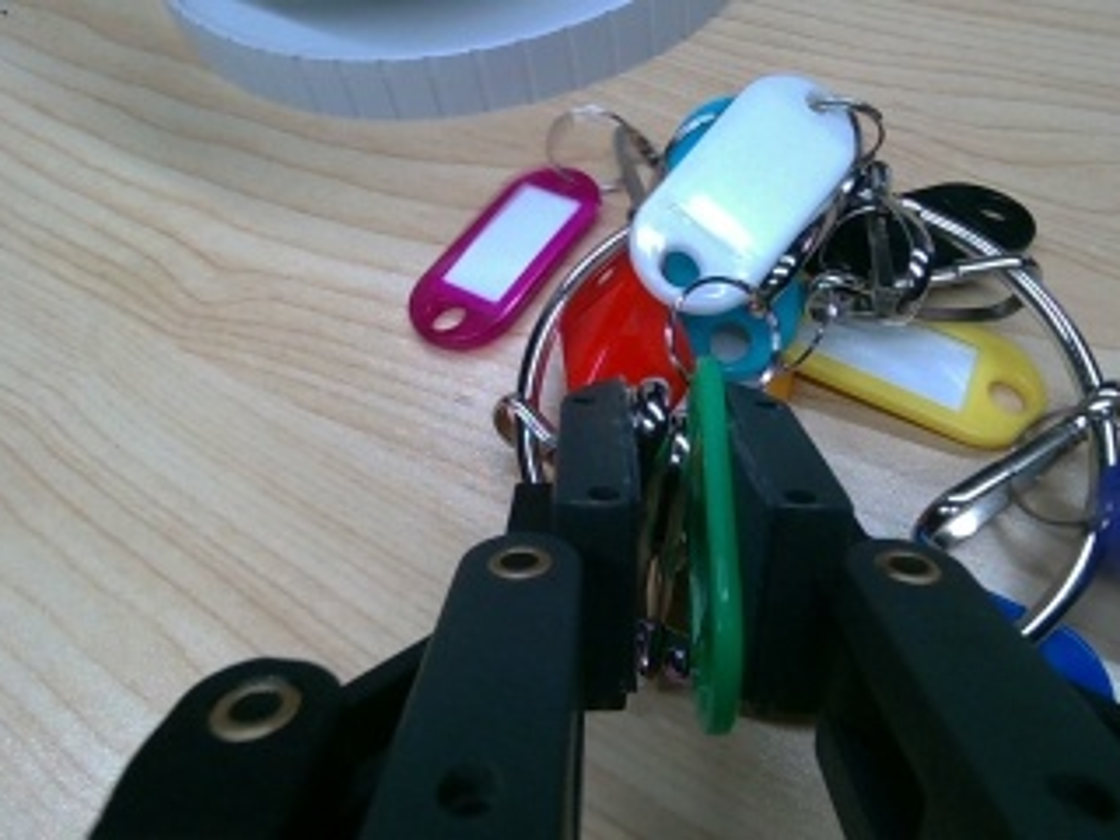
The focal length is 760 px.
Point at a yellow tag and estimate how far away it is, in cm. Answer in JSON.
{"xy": [943, 376], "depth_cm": 12.5}
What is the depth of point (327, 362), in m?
0.142
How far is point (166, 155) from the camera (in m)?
0.174
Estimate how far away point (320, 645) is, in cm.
11.6
